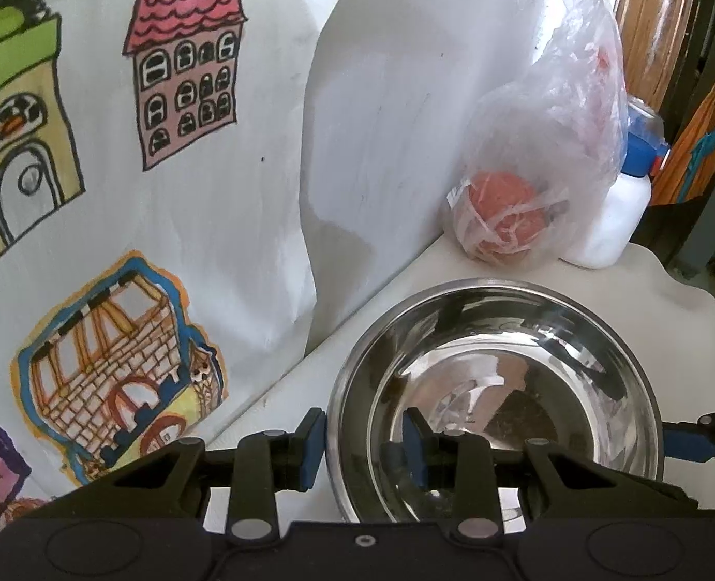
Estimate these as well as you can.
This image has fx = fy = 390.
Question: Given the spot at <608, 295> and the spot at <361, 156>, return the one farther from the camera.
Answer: the spot at <608, 295>

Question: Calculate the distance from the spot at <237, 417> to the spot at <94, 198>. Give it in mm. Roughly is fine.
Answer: 133 mm

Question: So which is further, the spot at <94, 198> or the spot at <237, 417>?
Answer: the spot at <237, 417>

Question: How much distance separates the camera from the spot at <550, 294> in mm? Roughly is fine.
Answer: 182 mm

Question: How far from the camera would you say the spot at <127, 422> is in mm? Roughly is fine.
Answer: 124 mm

